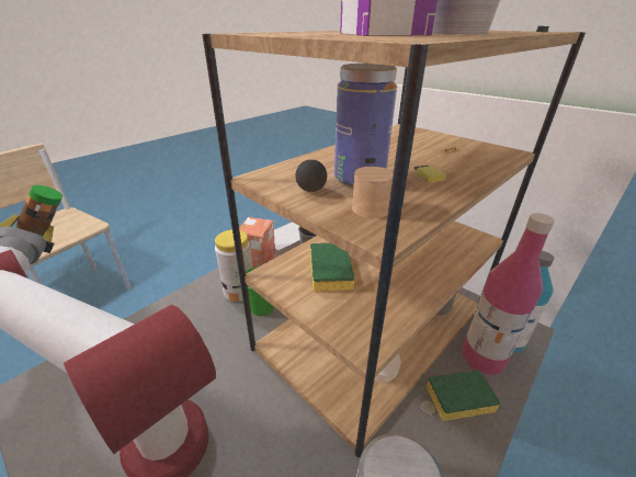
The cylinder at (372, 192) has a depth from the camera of 0.349 meters.
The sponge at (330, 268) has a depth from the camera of 0.523 meters.
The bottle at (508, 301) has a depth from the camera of 0.517 meters.
